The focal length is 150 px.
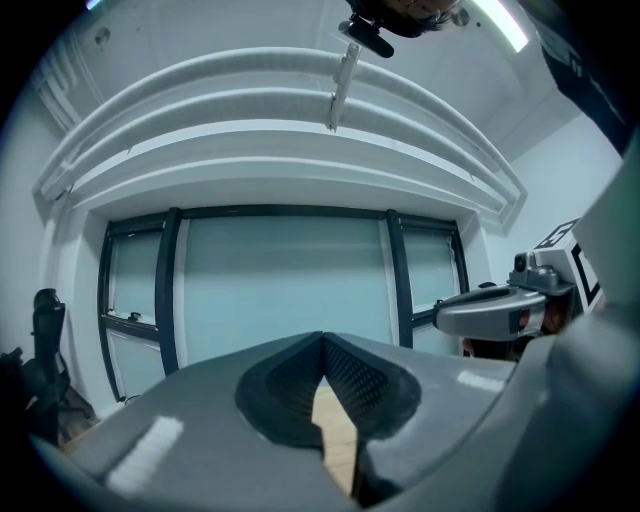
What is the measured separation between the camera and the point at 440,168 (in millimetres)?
865

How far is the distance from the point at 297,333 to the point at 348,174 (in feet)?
3.365

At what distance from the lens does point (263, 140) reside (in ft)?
2.250

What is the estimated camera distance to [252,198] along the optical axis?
88.5 cm

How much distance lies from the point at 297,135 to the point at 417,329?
1.586 meters

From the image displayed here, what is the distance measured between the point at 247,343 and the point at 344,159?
4.299 ft

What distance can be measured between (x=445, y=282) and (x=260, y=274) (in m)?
1.604

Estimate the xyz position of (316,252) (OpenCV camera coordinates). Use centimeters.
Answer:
(-3.9, -3.1, 103.5)

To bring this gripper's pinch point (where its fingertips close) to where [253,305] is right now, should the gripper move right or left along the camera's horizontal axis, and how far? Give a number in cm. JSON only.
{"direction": "left", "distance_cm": 44.6}

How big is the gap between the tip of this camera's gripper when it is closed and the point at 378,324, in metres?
1.067

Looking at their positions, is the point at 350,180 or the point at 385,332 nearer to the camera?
the point at 350,180

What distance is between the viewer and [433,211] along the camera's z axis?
1.124 meters

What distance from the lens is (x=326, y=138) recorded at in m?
0.713

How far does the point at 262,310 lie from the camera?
89.0cm

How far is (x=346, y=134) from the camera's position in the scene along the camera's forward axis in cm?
69.7

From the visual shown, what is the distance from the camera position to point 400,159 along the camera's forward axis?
2.745ft

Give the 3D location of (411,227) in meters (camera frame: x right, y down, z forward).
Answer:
(0.764, -0.253, 1.164)

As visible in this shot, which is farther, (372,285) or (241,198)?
(372,285)

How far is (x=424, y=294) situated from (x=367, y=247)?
65.3 cm

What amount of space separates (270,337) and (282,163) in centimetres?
104.6

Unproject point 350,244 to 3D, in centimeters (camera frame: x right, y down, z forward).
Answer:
(20.9, -9.3, 109.2)

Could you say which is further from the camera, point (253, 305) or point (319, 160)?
point (253, 305)

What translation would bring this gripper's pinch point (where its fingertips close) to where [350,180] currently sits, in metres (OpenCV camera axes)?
(0.154, -0.492, 0.688)

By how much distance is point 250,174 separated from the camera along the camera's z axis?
69.5cm

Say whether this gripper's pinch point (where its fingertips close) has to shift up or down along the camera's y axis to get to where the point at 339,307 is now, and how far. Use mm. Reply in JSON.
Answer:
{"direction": "down", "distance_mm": 287}
